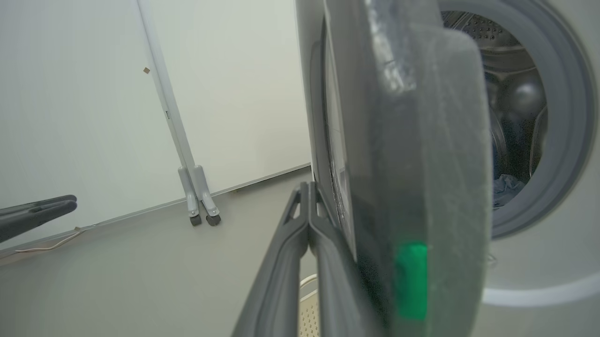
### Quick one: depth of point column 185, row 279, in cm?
The camera is 71.5 centimeters from point column 185, row 279.

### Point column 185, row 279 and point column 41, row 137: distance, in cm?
Just about 65.9 centimeters.

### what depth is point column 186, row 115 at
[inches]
Approximately 36.3 inches.

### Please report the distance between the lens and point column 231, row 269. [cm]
About 72.6 centimeters.

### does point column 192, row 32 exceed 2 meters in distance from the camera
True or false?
False

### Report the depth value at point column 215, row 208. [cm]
101.1 centimeters or so.

